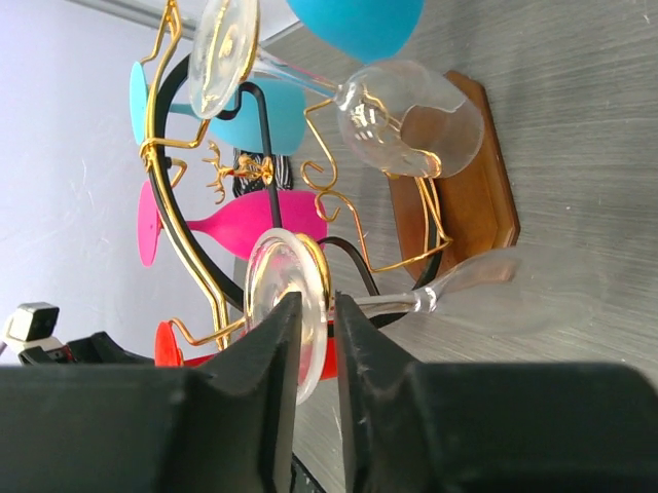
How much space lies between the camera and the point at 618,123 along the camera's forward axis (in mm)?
291

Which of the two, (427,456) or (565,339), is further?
(565,339)

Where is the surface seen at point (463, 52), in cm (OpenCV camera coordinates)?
(14.2, -20.2, 40.7)

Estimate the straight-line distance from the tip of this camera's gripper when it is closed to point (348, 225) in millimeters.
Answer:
412

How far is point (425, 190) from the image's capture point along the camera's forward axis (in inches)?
16.04

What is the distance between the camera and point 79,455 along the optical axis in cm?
3.0

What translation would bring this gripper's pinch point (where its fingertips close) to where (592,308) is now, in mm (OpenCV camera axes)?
(205, 26, 152)

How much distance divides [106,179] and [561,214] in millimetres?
778

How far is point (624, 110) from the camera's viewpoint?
28.8 cm

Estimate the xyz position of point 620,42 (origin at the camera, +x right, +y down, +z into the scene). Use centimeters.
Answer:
(21.7, -15.3, 29.2)

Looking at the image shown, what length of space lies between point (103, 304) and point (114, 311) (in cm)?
2.7

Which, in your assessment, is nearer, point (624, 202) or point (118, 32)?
point (624, 202)

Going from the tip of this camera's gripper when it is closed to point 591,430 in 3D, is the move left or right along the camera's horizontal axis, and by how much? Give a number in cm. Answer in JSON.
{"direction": "right", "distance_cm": 2.3}

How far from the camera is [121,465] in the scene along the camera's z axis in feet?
0.098

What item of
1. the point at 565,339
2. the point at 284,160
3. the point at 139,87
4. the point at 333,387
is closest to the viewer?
the point at 565,339

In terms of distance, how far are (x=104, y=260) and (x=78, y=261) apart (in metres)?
0.045

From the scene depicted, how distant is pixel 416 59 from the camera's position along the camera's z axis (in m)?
0.462

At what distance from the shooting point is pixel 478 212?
0.373m

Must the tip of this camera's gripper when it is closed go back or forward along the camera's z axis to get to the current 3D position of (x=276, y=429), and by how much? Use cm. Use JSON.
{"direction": "back", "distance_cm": 8.1}

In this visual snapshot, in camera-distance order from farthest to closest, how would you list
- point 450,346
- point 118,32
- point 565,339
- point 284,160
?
point 118,32 → point 284,160 → point 450,346 → point 565,339

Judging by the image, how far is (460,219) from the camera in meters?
0.389

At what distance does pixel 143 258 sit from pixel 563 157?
363 mm

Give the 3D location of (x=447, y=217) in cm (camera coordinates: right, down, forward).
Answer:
(12.4, -3.4, 40.1)

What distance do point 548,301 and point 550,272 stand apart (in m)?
0.024

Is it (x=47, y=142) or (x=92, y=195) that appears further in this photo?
(x=92, y=195)

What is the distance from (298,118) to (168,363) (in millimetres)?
292

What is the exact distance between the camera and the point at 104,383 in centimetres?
3.4
